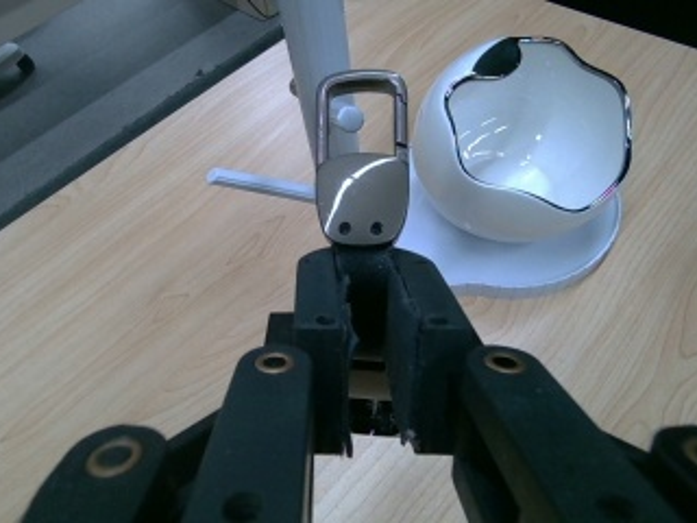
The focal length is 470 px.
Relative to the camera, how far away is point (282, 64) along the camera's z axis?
1.627 feet

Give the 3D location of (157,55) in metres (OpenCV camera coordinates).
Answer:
(-0.659, -0.712, 1.582)

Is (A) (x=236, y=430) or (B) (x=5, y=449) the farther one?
(B) (x=5, y=449)

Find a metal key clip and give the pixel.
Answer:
(360,164)

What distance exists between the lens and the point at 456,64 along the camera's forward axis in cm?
29.6

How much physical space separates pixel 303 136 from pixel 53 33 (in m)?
1.844

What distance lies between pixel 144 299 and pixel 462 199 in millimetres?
242

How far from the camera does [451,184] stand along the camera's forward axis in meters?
0.288

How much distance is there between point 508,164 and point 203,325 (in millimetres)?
256

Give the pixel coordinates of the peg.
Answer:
(349, 114)

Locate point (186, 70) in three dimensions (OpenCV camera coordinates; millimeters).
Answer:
(-536, -629, 1519)

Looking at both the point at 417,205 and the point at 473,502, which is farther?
the point at 417,205

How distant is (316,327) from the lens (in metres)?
0.079

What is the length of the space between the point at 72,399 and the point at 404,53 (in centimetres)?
43.4

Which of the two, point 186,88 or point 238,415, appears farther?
point 186,88

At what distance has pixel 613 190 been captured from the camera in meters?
0.287

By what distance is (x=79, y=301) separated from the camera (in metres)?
0.353

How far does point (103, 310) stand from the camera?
0.348 meters

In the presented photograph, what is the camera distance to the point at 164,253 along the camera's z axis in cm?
37.2
